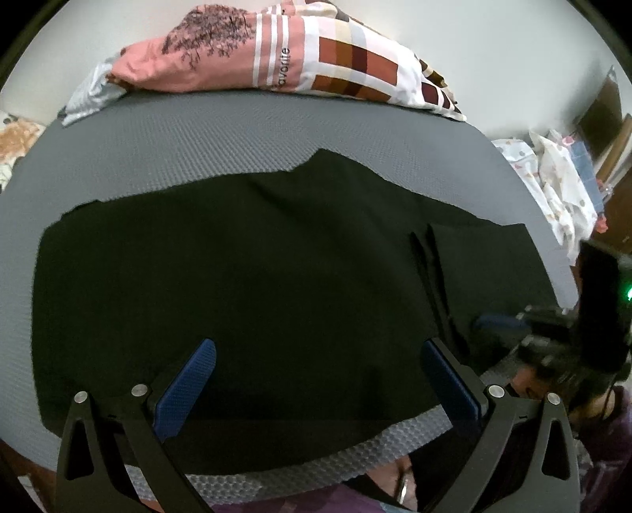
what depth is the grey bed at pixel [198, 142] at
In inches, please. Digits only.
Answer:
9.0
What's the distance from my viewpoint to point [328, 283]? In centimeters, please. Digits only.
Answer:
16.3
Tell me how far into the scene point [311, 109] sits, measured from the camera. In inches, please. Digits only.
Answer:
12.3
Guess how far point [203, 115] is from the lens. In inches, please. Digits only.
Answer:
10.0
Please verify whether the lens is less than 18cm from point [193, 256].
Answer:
Yes
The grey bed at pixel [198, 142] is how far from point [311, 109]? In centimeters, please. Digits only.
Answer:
18.3
